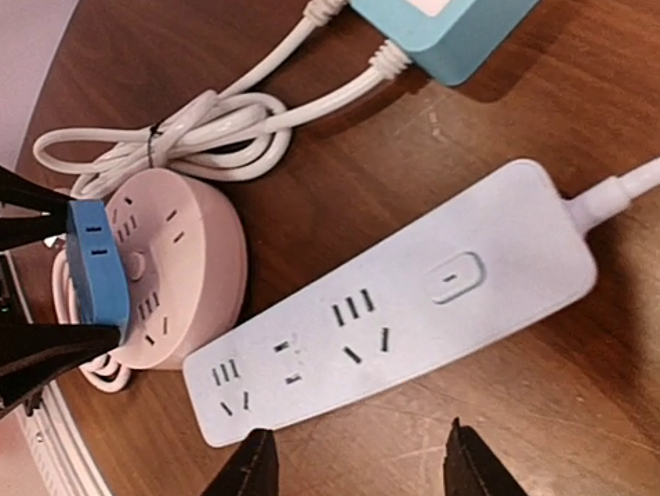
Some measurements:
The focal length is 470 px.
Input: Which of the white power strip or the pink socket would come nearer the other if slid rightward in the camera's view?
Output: The pink socket
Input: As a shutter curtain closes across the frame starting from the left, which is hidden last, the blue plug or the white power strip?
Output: The white power strip
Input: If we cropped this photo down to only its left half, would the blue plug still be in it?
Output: Yes
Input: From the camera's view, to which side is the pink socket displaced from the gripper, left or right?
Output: Left
